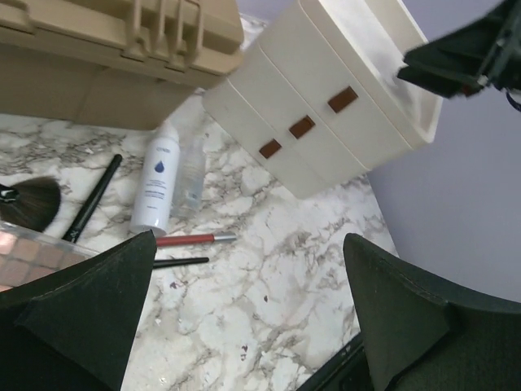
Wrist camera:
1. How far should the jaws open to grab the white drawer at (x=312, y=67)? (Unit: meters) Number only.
0.072
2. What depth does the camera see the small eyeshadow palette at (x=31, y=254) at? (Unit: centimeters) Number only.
30.7
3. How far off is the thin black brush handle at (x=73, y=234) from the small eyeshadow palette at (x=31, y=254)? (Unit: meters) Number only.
0.043
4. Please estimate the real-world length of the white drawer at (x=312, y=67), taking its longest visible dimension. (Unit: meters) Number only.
0.253
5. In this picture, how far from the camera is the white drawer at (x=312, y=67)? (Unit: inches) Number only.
16.5
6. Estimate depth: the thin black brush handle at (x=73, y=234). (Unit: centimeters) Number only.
34.1
